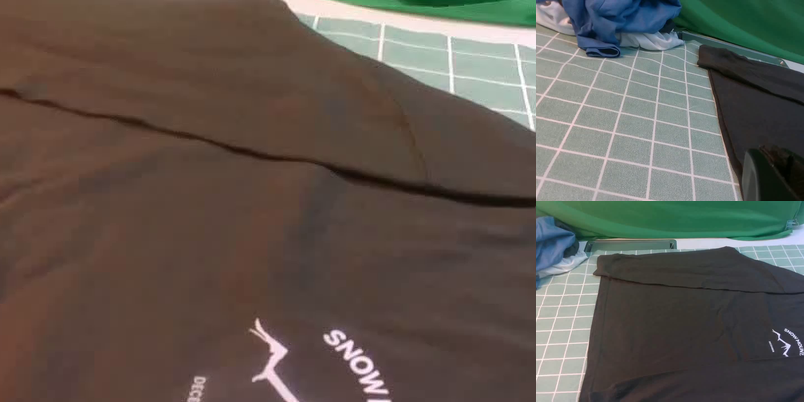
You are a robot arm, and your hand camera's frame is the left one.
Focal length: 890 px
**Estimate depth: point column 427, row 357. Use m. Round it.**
0.35

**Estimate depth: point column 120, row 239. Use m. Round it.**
0.40

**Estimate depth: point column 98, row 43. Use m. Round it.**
0.55

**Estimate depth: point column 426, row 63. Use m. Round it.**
0.58

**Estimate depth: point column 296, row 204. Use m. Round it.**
0.43

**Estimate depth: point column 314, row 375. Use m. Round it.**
0.34

